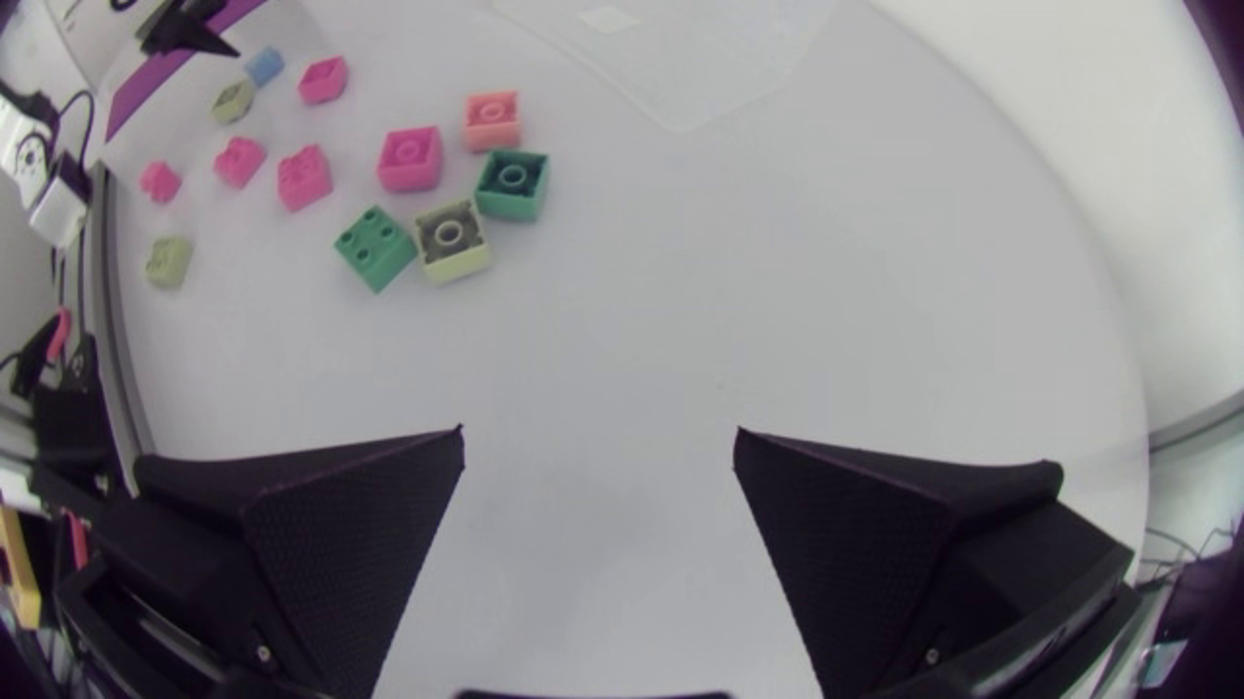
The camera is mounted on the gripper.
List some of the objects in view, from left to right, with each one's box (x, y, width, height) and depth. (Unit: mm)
- pink toy brick: [278, 146, 54, 66], 207 mm
- pink toy brick: [297, 56, 51, 49], 238 mm
- green toy brick: [334, 206, 84, 87], 193 mm
- pink toy brick: [377, 126, 66, 66], 214 mm
- light green toy brick: [414, 198, 78, 85], 195 mm
- pink toy brick: [463, 91, 58, 60], 227 mm
- green toy brick: [476, 150, 72, 71], 220 mm
- clear plastic bag: [494, 0, 344, 132], 288 mm

